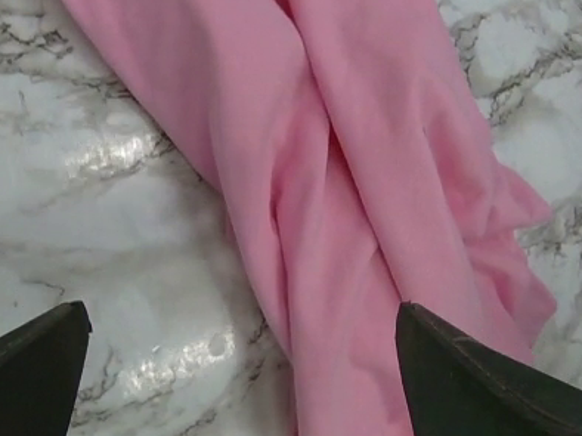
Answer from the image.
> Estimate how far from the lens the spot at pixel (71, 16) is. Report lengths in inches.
9.7 in.
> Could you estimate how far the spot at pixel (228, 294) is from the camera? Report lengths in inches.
11.1 in.
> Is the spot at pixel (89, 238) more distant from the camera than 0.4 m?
No.
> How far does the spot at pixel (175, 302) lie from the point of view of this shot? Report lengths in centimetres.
26.8 cm.
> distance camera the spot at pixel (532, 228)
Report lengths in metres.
0.411 m.
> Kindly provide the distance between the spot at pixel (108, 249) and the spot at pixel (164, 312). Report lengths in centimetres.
4.0 cm.
